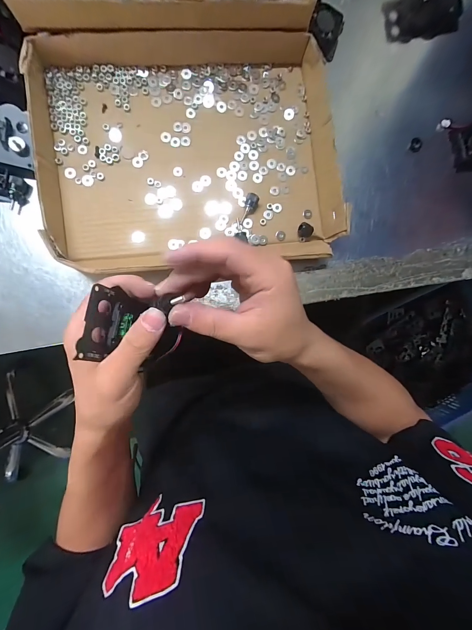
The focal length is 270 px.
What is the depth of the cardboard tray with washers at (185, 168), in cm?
30.6
